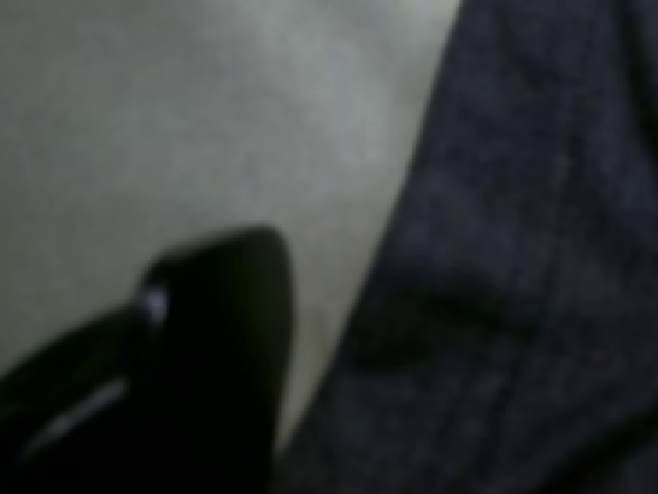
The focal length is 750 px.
- the point at (78, 227)–the point at (604, 133) distance (inches): 4
- camera-to-point at (604, 133) distance (inches): 5
- distant one of the point at (122, 72), the point at (86, 424): point at (122, 72)
- the point at (483, 334) distance from viewpoint (inches): 4
- lens-to-point at (42, 86) distance (inches): 6
- the point at (235, 190) z-depth (inches): 6
